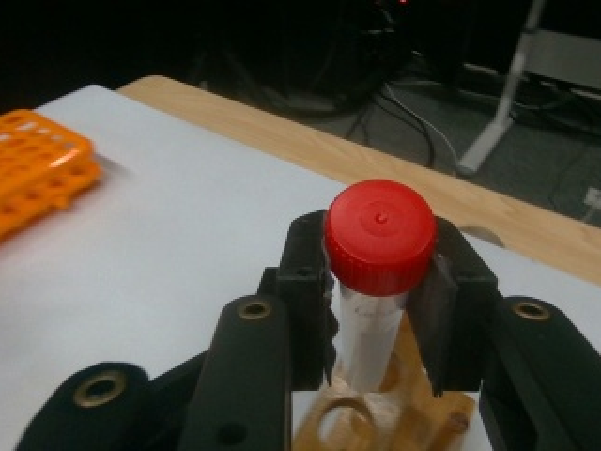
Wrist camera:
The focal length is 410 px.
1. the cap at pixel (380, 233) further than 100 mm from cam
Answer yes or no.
No
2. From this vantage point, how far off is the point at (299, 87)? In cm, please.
About 160.2 cm from the camera.
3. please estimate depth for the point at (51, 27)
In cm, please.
Somewhere near 105.1 cm.
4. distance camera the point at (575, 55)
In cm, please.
The depth is 130.6 cm.
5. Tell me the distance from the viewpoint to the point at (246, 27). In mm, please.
Close to 1507 mm.
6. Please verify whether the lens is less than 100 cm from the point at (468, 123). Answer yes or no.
No
